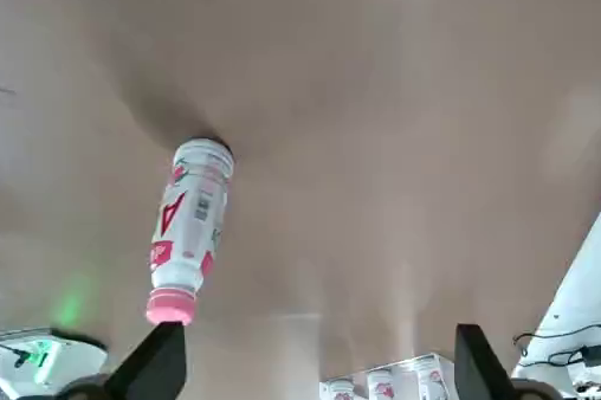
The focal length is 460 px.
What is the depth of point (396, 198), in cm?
60.9
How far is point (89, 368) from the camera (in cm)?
96.7
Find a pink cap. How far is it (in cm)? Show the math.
Position in the image: (170, 304)
Endpoints: (147, 305), (194, 307)
Size in the image = √((194 - 147)² + (307 - 305)²) = 47 px
Physical size ≈ 4.0 cm
Distance = focal length × physical size / size in the image = 460 × 4.0 / 47 = 39.1 cm
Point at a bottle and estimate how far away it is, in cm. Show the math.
Position in the image: (192, 212)
Endpoints: (157, 226), (218, 239)
Size in the image = √((218 - 157)² + (239 - 226)²) = 62 px
Physical size ≈ 6.0 cm
Distance = focal length × physical size / size in the image = 460 × 6.0 / 62 = 44.5 cm
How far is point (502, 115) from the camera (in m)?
0.502
